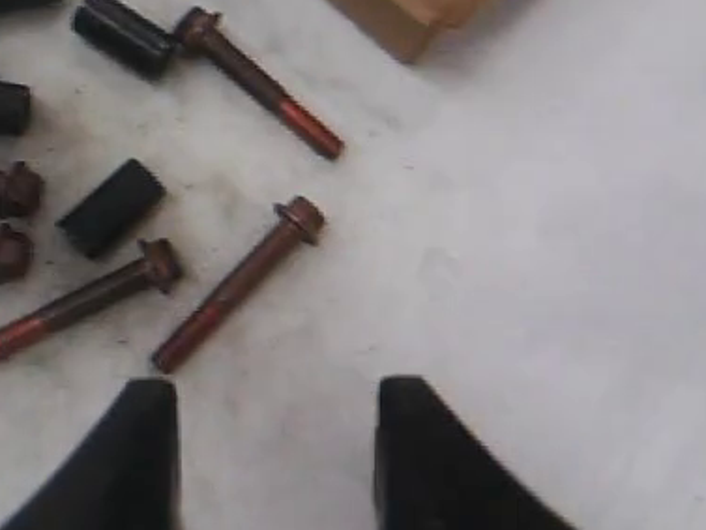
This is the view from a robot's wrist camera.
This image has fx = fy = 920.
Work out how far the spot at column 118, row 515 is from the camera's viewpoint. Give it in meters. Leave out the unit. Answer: 0.083
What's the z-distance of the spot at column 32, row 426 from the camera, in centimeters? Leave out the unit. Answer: 29.7
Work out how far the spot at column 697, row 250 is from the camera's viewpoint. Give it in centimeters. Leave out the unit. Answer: 34.9
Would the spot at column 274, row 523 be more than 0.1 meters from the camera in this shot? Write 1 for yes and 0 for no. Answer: 1
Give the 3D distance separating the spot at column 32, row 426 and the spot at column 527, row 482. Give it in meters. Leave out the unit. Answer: 0.166
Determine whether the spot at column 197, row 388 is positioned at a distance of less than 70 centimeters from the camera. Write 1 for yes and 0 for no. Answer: 1
